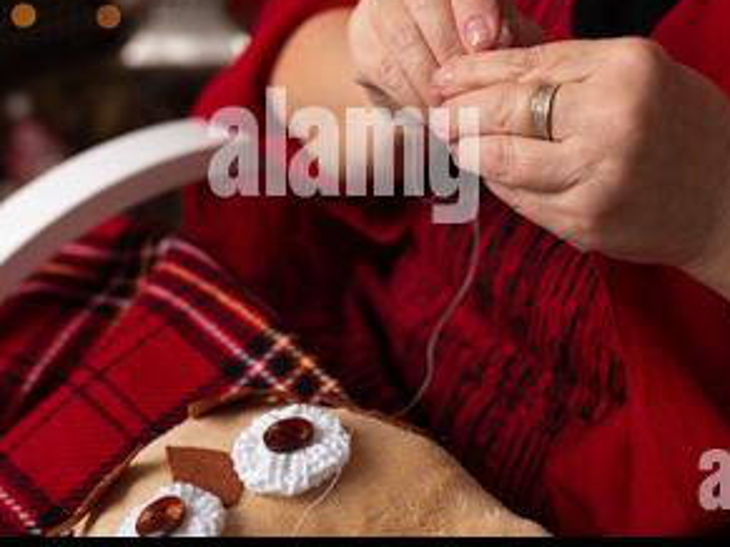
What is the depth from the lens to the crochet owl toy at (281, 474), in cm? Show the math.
Edges: (69, 526), (546, 529)
Actual span parallel to the image plane ≈ 23.9 cm
Span in pixels = sqrt((546 - 69)^2 + (529 - 526)^2) = 477 px
Focal length ≈ 1130 px
Depth = focal length * actual span / span in pixels = 1130 * 23.9 / 477 = 56.6 cm
